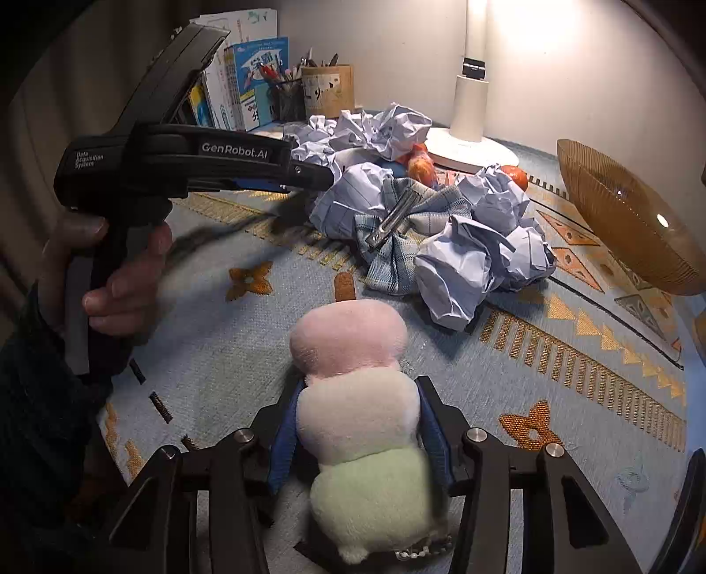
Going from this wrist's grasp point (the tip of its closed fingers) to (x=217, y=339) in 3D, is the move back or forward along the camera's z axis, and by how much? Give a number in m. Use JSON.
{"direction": "forward", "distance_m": 0.025}

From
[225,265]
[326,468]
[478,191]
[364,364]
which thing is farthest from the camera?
[225,265]

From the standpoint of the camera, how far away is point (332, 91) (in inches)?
14.11

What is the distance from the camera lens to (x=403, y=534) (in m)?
0.065

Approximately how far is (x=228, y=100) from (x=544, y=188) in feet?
1.918

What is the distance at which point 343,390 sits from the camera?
0.098 m

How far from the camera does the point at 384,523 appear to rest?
6.7 cm

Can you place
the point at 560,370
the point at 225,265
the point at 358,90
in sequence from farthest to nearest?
the point at 358,90, the point at 225,265, the point at 560,370

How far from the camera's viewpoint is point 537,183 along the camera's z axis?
27.7 centimetres

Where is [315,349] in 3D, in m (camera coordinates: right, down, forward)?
(-0.017, 0.015, 0.111)

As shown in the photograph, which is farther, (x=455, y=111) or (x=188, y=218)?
(x=455, y=111)

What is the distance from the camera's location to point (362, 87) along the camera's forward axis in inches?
15.59

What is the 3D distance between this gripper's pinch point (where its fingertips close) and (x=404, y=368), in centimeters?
2.8

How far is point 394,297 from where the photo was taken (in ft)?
0.551

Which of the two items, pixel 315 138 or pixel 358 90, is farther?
pixel 358 90

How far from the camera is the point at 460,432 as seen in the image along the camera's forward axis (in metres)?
0.080

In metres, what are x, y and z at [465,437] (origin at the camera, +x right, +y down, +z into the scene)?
(0.034, 0.039, 0.075)

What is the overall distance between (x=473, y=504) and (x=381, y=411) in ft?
0.158

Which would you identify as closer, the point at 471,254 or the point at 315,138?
the point at 471,254

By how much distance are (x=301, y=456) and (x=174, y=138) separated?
0.157m

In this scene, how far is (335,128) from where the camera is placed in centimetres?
25.0

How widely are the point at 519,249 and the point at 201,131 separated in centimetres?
18.3

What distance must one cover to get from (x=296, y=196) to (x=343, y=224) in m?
0.099

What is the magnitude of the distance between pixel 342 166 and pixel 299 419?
0.216 meters

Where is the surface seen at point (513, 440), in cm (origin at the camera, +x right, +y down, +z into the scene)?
(8.0, 6.5, 11.2)

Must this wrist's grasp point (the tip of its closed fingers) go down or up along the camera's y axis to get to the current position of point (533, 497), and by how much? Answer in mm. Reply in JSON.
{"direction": "down", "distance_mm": 20}

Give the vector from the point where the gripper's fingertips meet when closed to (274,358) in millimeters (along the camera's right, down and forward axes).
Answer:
(-47, -12, 17)
